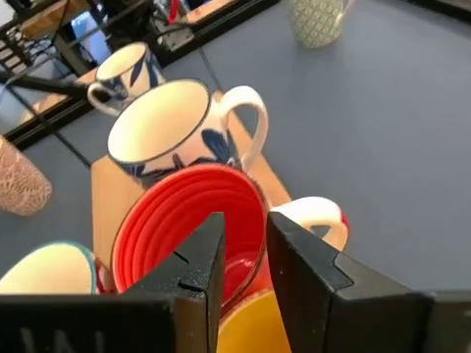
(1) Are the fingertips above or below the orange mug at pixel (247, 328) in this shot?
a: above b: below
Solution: a
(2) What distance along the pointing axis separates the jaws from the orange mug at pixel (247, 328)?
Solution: 6 mm.
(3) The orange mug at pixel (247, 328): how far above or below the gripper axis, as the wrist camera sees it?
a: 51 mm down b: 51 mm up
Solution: a
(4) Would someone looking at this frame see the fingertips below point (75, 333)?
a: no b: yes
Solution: a
